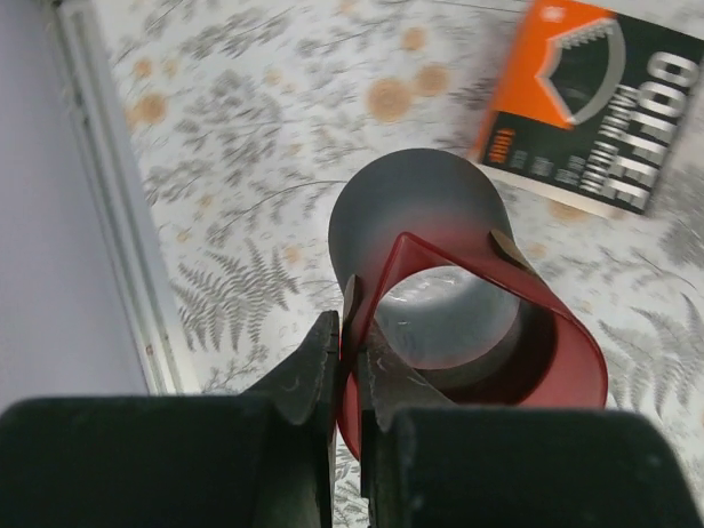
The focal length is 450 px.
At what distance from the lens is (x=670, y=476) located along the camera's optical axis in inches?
1.19

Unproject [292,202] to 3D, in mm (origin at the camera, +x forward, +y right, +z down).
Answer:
(412, -55, -56)

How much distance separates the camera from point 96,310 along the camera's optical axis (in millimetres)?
446

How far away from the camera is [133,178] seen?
0.435 meters

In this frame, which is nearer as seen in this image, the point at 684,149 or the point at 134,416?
the point at 134,416

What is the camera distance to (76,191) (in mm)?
451

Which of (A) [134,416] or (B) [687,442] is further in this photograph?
(B) [687,442]

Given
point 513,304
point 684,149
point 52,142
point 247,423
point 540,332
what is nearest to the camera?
point 247,423

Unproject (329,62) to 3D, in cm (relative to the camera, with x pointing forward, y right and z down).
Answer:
(39.7, -2.0, -18.0)

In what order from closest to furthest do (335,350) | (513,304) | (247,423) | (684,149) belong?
1. (247,423)
2. (335,350)
3. (513,304)
4. (684,149)

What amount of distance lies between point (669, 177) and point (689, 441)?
23.5 cm

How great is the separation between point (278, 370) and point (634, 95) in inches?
13.58

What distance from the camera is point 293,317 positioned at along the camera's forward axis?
0.422 m

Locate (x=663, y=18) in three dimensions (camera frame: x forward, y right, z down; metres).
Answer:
(0.364, 0.257, -0.202)

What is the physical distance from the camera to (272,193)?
16.29 inches

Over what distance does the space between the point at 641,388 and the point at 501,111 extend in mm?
276

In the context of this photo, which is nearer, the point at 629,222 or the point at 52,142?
the point at 629,222

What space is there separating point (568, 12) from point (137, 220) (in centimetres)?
41.4

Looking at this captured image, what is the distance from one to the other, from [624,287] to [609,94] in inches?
6.58

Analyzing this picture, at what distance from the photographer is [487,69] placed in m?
0.383

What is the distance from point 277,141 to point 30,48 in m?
0.268

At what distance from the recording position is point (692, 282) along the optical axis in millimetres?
380

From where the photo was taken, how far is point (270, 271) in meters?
0.421
